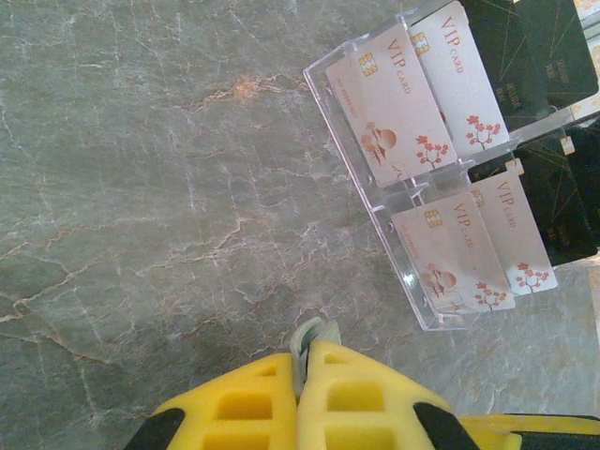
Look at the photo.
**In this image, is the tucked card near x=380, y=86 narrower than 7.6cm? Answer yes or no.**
Yes.

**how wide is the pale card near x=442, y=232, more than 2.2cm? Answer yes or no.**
Yes.

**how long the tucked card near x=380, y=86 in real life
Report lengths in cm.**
8.5cm.

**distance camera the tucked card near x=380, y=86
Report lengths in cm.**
22.3cm.

